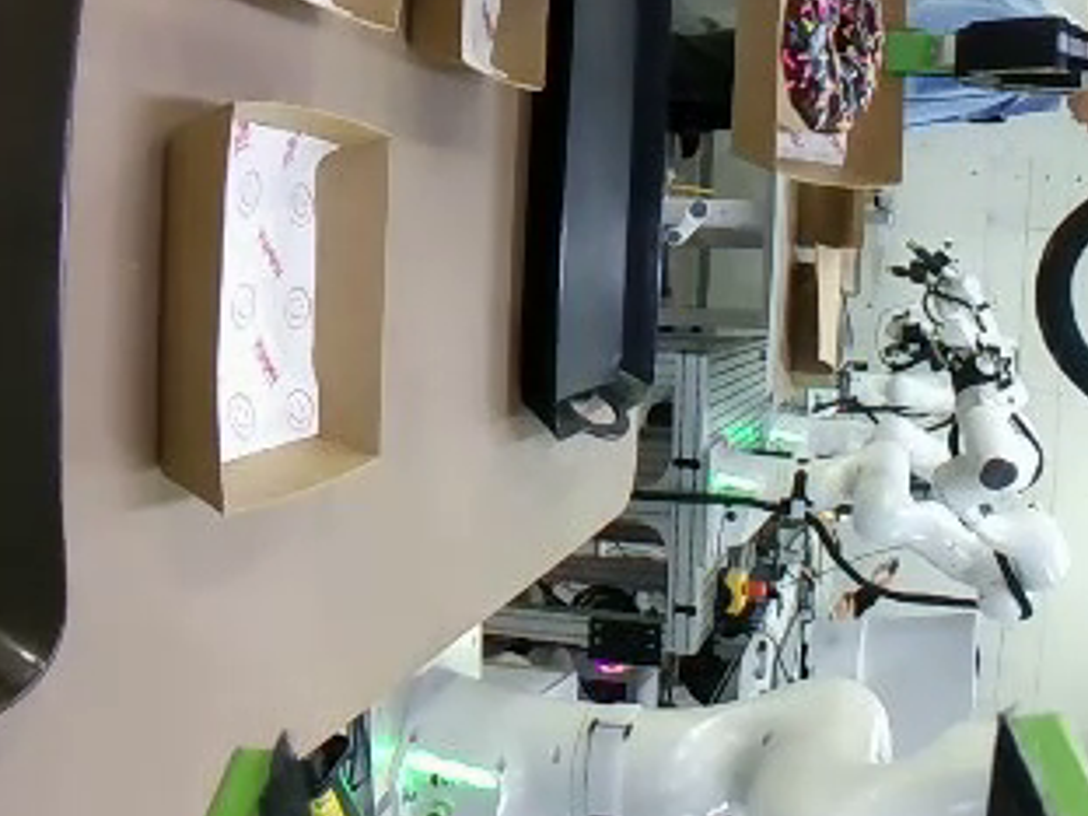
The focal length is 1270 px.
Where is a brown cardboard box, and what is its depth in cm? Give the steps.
Pixel: (351, 176)
Edge pixels: (270, 503), (279, 107)
Span in the image = sqrt((279 - 270)**2 + (503 - 107)**2) = 396 px
Actual span ~ 15.7 cm
Distance from the camera = focal length * actual span / span in the image = 1270 * 15.7 / 396 = 50.4 cm
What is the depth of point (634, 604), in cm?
261.2
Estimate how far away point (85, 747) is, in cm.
38.4
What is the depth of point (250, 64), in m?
0.49
